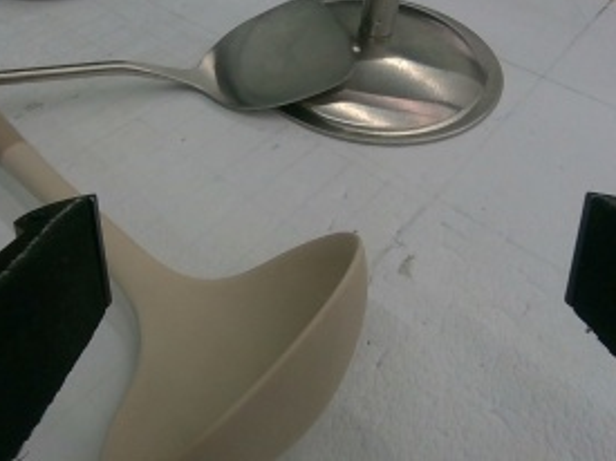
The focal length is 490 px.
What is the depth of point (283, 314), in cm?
13.8
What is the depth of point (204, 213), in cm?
20.4
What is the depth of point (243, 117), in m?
0.25
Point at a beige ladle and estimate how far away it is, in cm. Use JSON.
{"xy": [249, 334], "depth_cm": 14.2}
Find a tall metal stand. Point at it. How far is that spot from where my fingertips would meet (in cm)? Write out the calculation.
Where the fingertips would meet: at (323, 228), depth: about 11.2 cm
Tall metal stand: at (422, 90), depth: about 25.1 cm
Ahead = object depth - fingertip depth = 25.1 - 11.2 = 13.9 cm
Right of the fingertips: about 6.2 cm
Down from the fingertips: about -6.1 cm
Total distance = sqrt(ahead^2 + right^2 + down^2) = sqrt(13.9^2 + 6.2^2 + (-6.1)^2) = 16.4 cm
